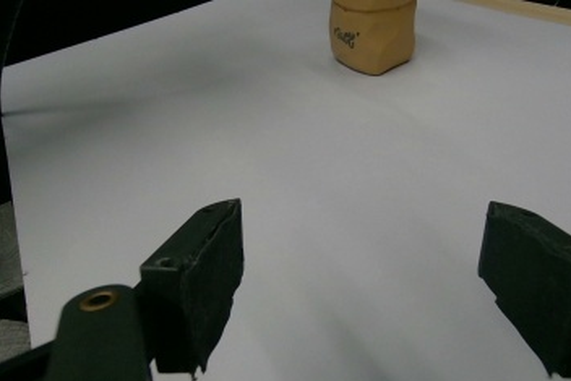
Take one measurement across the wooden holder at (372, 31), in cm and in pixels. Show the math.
True size ~ 7.9 cm
Edge pixels: (330, 38), (414, 38)
Size in pixels = 414 - 330 = 84 px
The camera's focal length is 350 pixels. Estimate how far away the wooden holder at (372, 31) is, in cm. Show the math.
Depth = focal length * true size / size in pixels = 350 * 7.9 / 84 = 32.9 cm
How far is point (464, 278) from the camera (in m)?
0.178
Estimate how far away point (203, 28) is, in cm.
48.4
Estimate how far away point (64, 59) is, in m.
0.470
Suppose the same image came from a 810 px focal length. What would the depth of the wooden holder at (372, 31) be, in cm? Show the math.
Depth = focal length * true size / size in pixels = 810 * 7.9 / 84 = 76.2 cm
